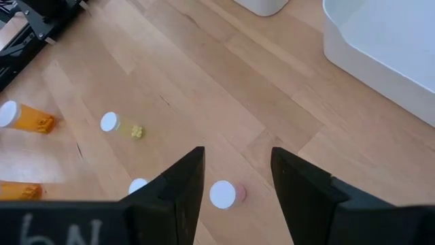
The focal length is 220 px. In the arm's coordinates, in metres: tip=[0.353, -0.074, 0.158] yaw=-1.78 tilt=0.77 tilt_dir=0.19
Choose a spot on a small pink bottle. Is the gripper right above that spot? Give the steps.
Small pink bottle: pixel (224, 194)
Where the gripper would land: (273, 182)
Error right in the picture ≈ -0.041 m
Error up in the picture ≈ -0.015 m
Picture right, in the arm's axes = (cos(yaw), sin(yaw)) = (cos(-1.78), sin(-1.78)) = (-0.208, -0.978)
Picture up, in the arm's axes = (-sin(yaw), cos(yaw)) = (0.978, -0.208)
Move = error right * picture right + error up * picture up = -0.041 * (-0.208, -0.978) + (-0.015) * (0.978, -0.208) = (-0.006, 0.043) m
Goal = tip + move = (0.353, -0.074) + (-0.006, 0.043) = (0.347, -0.031) m
Length of the move = sqrt((-0.006)^2 + 0.043^2) = 0.043 m
Lined up (within 0.02 m)? 0.043 >= 0.02, so no
